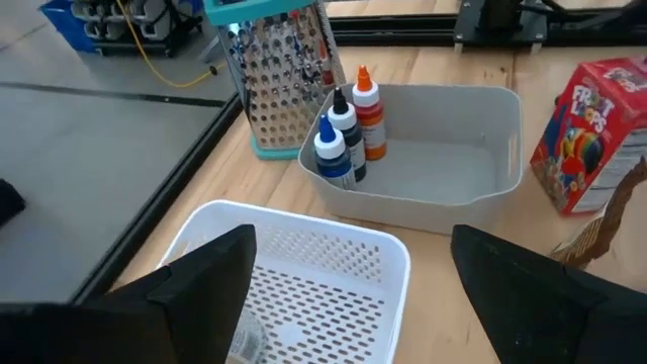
[request] How far ahead along the tool axis is the cereal box at pixel column 592, row 137 from the TCP? Answer in cm. Use a full sentence.
[reply] The approach depth from the fingertips to the cereal box at pixel column 592, row 137 is about 16.4 cm.
[request] What's the offset between my fingertips and the white basket at pixel column 302, row 293, per axis of my own frame? Answer in cm. Use a full sentence.
[reply] The gripper-frame move from the fingertips to the white basket at pixel column 302, row 293 is 3.3 cm left, 15.0 cm down and 16.3 cm forward.
[request] How far is the cereal box at pixel column 592, row 137 laterally from where the fingertips are? Answer in cm. Use a full sentence.
[reply] Centering the tool tip on the cereal box at pixel column 592, row 137 calls for a sideways translation of 20.5 cm right.
